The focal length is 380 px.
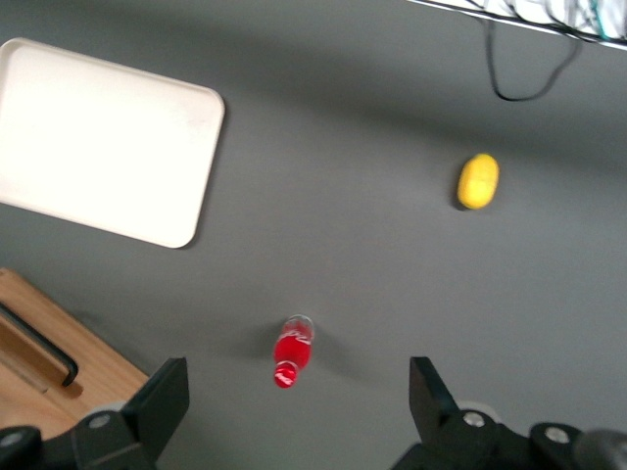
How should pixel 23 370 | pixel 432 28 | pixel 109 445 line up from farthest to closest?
pixel 432 28
pixel 23 370
pixel 109 445

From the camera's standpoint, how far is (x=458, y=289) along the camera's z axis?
63.8 cm

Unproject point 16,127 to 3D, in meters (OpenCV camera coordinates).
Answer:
(-0.508, -0.181, 0.629)

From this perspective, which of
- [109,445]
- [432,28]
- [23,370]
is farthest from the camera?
[432,28]

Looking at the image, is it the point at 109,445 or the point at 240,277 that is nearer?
the point at 109,445

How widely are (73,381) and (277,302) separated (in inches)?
12.51

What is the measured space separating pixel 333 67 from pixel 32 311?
24.66 inches

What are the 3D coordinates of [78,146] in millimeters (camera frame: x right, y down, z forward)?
(-403, -150, 629)

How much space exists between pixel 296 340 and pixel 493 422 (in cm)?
45.7

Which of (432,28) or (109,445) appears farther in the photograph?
(432,28)

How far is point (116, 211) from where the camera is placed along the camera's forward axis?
0.636 m

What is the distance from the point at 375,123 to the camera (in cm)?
61.9

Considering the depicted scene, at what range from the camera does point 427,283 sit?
0.638 m

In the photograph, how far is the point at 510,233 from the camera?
0.630m

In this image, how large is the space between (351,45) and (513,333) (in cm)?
55.5

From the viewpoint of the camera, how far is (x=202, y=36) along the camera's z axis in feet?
2.008

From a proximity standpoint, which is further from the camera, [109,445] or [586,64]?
[586,64]

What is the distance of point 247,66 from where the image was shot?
0.615 meters

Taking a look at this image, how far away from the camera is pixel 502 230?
24.79 inches

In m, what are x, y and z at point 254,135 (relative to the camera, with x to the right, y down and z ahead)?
(-0.106, -0.165, 0.624)

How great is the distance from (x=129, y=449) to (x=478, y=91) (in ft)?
2.213

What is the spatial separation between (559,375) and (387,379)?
298 mm

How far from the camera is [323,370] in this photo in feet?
2.144
